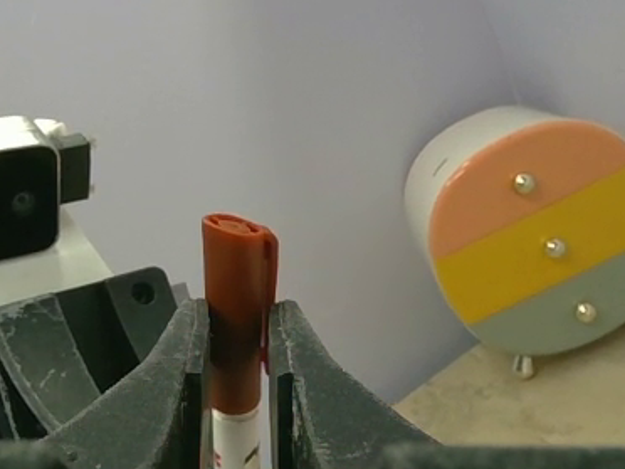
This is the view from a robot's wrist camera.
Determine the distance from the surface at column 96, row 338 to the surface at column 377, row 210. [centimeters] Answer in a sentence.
The real-world distance between the surface at column 96, row 338 and the surface at column 377, row 210 is approximately 68 cm.

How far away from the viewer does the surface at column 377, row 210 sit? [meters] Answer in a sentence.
The z-distance from the camera to the surface at column 377, row 210 is 0.88 m.

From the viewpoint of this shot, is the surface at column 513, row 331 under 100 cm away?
yes

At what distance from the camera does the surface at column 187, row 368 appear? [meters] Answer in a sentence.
The surface at column 187, row 368 has a depth from the camera of 0.10 m.

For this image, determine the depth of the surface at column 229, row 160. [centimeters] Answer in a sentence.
The surface at column 229, row 160 is at a depth of 80 cm.

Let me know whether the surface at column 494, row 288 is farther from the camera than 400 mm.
yes

